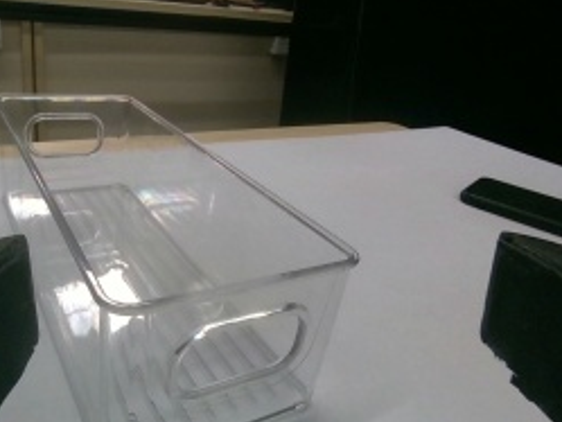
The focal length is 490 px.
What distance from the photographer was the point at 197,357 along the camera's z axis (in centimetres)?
22.0

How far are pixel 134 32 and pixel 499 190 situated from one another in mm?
1389

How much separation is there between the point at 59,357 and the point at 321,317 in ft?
0.401

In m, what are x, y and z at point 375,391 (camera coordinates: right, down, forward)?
(0.043, 0.084, 0.232)

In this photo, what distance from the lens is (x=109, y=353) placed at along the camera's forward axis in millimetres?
141

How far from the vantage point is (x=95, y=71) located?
1.533 meters

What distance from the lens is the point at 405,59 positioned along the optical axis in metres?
1.465

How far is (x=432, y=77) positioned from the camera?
1392mm

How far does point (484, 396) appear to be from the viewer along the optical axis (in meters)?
0.245

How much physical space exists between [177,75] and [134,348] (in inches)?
67.54

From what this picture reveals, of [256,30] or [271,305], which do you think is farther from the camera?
[256,30]

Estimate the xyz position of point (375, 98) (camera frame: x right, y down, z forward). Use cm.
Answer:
(28.5, -34.9, 158.2)

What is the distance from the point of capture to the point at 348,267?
0.182m

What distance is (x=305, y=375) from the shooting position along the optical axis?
0.664 feet

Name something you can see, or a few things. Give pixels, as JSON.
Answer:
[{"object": "clear plastic bin", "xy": [168, 280]}]

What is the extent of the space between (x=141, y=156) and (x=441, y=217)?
0.264 metres

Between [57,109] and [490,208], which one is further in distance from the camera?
[490,208]
